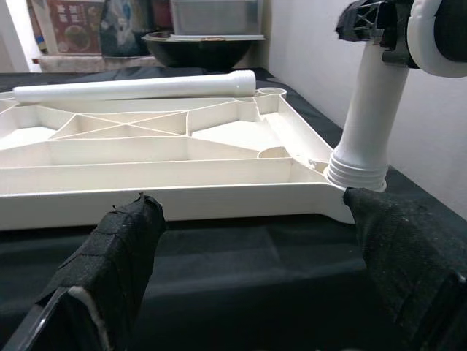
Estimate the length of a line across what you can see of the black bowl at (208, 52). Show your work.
Physical span ≈ 30.1 cm
Opposite edges: (147, 47), (243, 56)
Span in the image = sqrt((243 - 147)^2 + (56 - 47)^2) = 96 px
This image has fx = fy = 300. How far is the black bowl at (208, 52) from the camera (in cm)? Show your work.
Distance = focal length * physical span / span in the image = 300 * 30.1 / 96 = 94.1 cm
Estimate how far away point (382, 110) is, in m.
0.224
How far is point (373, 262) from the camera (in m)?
0.086
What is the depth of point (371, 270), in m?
0.088
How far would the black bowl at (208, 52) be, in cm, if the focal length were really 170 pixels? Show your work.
Distance = focal length * physical span / span in the image = 170 * 30.1 / 96 = 53.3 cm
